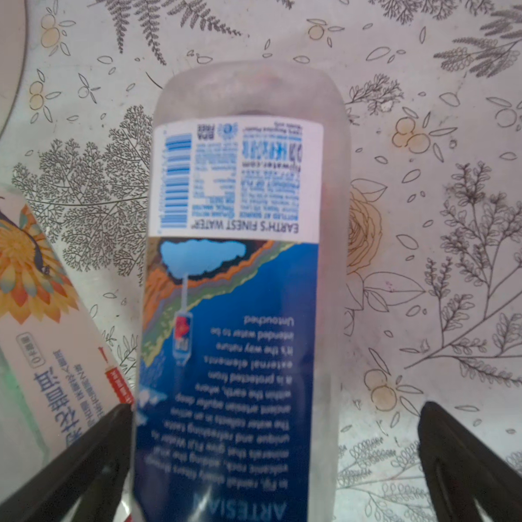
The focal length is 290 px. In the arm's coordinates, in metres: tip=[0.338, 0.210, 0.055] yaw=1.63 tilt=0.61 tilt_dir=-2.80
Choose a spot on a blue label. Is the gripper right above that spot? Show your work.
Blue label: pixel (228, 341)
Spot straight below the gripper: (274, 421)
Gap right in the image: about -0.006 m
Gap up in the image: about 0.027 m
Image right, in the arm's axes = (cos(yaw), sin(yaw)) = (cos(1.63), sin(1.63)) = (-0.059, 0.998)
Image up, in the arm's axes = (-sin(yaw), cos(yaw)) = (-0.998, -0.059)
Move = gap right * image right + gap up * image up = -0.006 * (-0.059, 0.998) + 0.027 * (-0.998, -0.059) = (-0.027, -0.008) m
Goal = tip + move = (0.338, 0.210) + (-0.027, -0.008) = (0.311, 0.202) m
Distance to move = sqrt((-0.027)^2 + (-0.008)^2) = 0.028 m
Lined up (within 0.02 m)? 0.028 >= 0.02, so no
